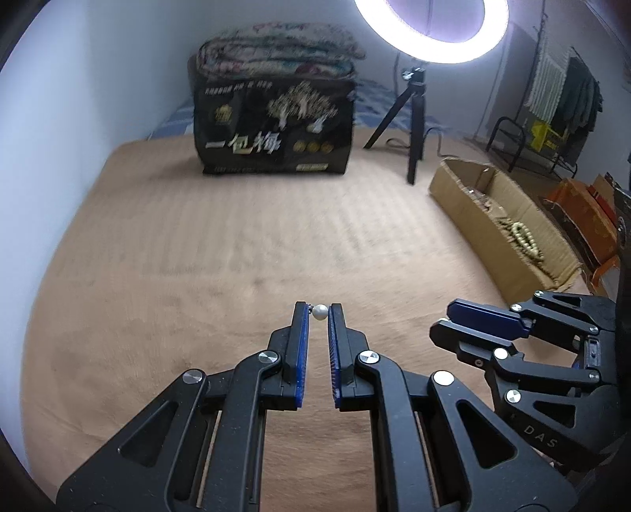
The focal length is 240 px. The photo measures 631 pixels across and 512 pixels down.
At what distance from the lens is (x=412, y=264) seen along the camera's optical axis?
256 millimetres

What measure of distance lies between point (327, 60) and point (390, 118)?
0.730 meters

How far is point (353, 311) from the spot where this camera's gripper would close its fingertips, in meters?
0.093

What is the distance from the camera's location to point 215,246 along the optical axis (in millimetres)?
249

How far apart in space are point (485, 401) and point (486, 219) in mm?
205

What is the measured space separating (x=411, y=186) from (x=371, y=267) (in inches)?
7.78

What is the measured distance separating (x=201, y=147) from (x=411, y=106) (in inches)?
13.29

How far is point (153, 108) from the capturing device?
51.4 centimetres

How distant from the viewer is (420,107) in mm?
324

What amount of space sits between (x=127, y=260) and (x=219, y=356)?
0.166 meters

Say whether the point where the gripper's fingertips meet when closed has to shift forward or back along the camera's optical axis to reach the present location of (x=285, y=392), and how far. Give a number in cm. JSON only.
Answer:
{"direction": "back", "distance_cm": 6.4}

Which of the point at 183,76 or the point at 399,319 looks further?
the point at 183,76

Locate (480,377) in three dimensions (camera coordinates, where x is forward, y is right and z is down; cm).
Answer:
(16.9, 15.8, 12.4)

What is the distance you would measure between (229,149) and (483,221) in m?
0.356

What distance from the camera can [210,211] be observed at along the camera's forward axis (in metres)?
0.285

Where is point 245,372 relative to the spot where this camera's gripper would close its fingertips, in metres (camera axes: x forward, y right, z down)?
(-0.062, -0.022, 0.005)

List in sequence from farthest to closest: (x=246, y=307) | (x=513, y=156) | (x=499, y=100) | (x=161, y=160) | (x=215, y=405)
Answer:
(x=513, y=156) → (x=499, y=100) → (x=161, y=160) → (x=246, y=307) → (x=215, y=405)

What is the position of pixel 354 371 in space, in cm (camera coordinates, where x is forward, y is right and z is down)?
(7.5, 1.3, 4.2)

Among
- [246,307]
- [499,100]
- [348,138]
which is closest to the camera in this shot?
[246,307]

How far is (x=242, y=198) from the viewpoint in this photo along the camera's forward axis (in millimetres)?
308

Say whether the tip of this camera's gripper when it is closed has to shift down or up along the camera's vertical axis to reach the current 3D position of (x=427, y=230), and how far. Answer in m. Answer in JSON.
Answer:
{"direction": "up", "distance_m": 0.058}

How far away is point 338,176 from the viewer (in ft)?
1.187

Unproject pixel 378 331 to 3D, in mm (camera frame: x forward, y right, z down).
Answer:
(201, 55, 73)

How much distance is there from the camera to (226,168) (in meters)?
0.339

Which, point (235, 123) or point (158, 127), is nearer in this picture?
point (235, 123)

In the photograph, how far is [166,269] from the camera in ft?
0.725

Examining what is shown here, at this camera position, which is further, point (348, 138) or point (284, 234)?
point (348, 138)
